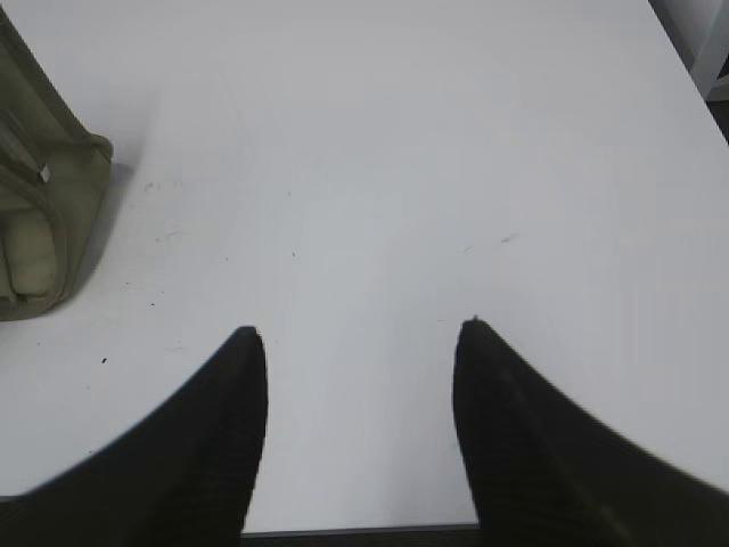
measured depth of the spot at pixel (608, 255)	38 cm
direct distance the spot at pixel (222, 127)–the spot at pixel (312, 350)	21 cm
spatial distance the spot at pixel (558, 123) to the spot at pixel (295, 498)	33 cm
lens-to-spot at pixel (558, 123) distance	44 cm
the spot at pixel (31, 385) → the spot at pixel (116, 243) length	11 cm
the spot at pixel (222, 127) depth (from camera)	45 cm
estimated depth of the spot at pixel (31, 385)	35 cm
